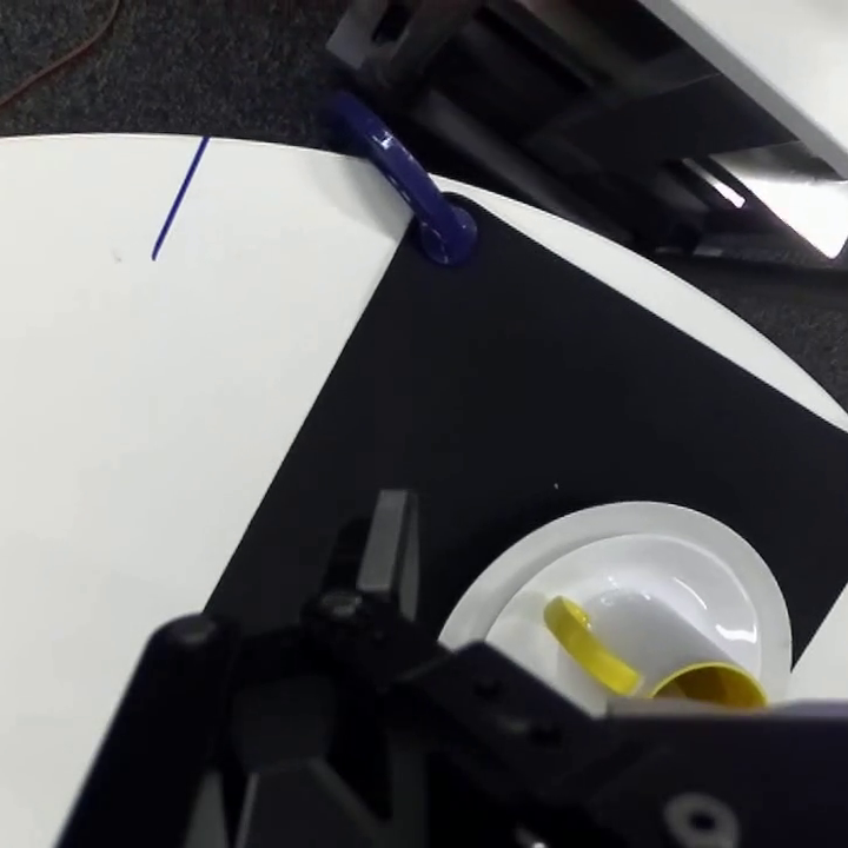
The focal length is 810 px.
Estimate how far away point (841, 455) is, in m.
0.514
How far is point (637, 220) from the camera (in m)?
1.113
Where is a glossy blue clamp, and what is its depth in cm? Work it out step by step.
Pixel: (399, 172)
Edge pixels: (328, 106), (468, 257)
Span in pixels = √((468 - 328)² + (257 - 106)²) = 206 px
Real span ≈ 10.1 cm
Distance = focal length · real span / span in pixels = 810 · 10.1 / 206 = 39.7 cm
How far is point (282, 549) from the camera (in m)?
0.449
